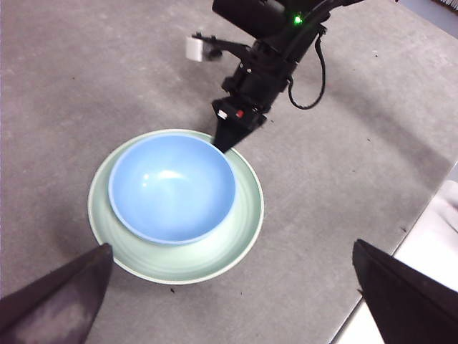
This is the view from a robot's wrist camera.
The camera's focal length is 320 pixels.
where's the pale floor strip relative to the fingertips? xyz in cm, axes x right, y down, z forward [28.0, 5.9, 33.0]
